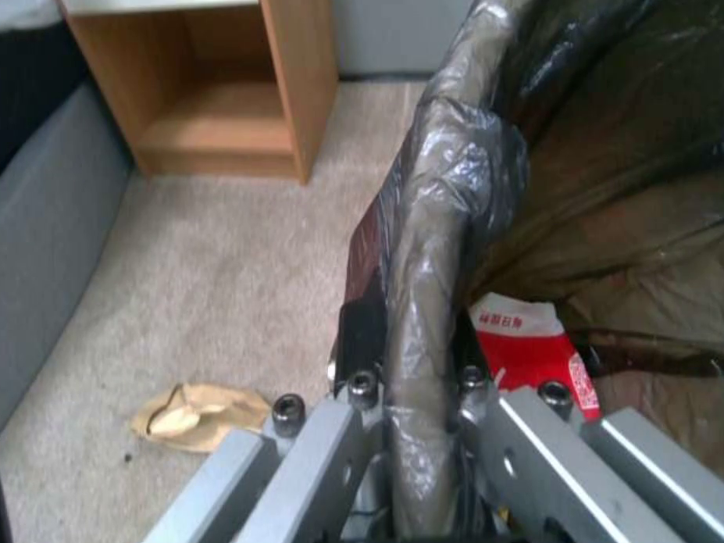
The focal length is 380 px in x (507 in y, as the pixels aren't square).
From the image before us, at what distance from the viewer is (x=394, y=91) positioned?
981mm

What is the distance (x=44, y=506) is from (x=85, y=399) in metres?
0.128

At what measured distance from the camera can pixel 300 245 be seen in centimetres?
75.1

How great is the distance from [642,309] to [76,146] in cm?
89.3

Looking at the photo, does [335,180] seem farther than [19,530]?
Yes

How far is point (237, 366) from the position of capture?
635 millimetres

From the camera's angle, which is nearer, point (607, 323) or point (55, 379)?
point (607, 323)

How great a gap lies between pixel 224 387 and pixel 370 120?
1.901ft

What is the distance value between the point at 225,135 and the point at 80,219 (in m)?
0.306

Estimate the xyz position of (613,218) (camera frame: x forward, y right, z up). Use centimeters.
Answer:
(23.9, 15.7, 2.5)

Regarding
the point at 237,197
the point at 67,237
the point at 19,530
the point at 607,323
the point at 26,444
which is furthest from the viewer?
the point at 237,197

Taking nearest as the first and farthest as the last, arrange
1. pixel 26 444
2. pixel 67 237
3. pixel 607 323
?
pixel 607 323
pixel 26 444
pixel 67 237

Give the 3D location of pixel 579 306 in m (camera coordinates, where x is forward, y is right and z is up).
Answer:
(0.288, 0.165, -0.020)

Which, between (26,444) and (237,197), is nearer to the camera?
(26,444)

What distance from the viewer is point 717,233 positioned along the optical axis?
216 mm

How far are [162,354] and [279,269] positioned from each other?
23.0 cm

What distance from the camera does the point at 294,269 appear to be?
723 millimetres

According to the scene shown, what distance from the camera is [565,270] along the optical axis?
270mm

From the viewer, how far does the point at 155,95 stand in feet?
2.984

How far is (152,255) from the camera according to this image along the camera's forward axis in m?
0.787

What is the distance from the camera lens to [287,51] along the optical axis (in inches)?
27.24

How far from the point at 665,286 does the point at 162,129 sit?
95.5cm

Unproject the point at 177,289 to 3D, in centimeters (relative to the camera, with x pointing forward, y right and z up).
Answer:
(73.4, -35.4, -2.6)
